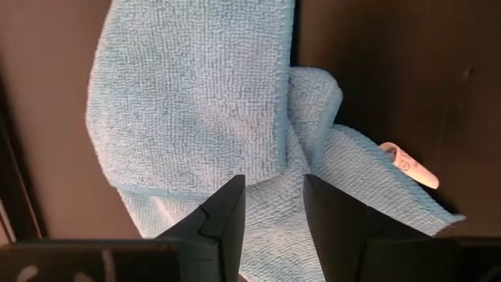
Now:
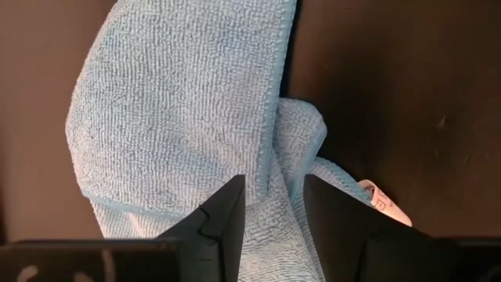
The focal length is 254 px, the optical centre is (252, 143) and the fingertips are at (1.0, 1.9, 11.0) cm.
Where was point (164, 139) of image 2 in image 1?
[180, 121]
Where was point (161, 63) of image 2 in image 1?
[169, 46]
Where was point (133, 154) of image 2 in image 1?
[152, 139]
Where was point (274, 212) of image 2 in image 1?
[295, 183]
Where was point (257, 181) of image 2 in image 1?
[275, 153]
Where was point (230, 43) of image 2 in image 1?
[235, 15]
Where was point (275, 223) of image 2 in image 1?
[297, 193]
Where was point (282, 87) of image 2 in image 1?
[292, 56]
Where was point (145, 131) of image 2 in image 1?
[161, 115]
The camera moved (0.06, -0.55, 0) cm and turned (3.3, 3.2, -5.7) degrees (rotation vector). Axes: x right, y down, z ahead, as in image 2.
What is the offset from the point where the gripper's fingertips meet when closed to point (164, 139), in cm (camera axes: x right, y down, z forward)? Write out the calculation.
Match in image 1: (180, 121)
Lens distortion: small, but the point shifts too little to triangulate reliably
Depth by eye: about 12.9 cm
Right of the camera = (x - centre x) * depth / focal length = (164 - 252) * 12.9 / 254 = -4.5 cm
Down from the camera = (y - centre y) * depth / focal length = (139 - 143) * 12.9 / 254 = -0.2 cm
Offset = (right, down, depth) - fingertips = (-4.5, -0.2, 12.9) - (1.0, 1.9, 11.0) = (-5.5, -2.1, 1.9) cm
Would closing now pinch that exact spot? no
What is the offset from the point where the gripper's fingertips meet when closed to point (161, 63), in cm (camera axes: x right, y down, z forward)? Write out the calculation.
Match in image 1: (169, 46)
Lens distortion: small
Without the rotation = (169, 46) rotated by (-3.3, -3.2, 5.7) degrees = (164, 52)
Shift in y = 52 - 63 = -11 px
Pixels from centre = 52 - 143 = -91 px
Depth = (focal length * move down - pixels from centre * move ahead) / shift = (254 * (-0.55) - (-91) * 0) / (-11) = (-139.7 - 0) / (-11) = -139.7 / (-11) = 12.7 cm
Right of the camera = (x - centre x) * depth / focal length = (161 - 252) * 12.7 / 254 = -4.5 cm
Down from the camera = (y - centre y) * depth / focal length = (63 - 143) * 12.7 / 254 = -4.0 cm
Offset = (right, down, depth) - fingertips = (-4.5, -4.0, 12.7) - (1.0, 1.9, 11.0) = (-5.5, -5.9, 1.7) cm
Would closing now pinch that exact spot? no
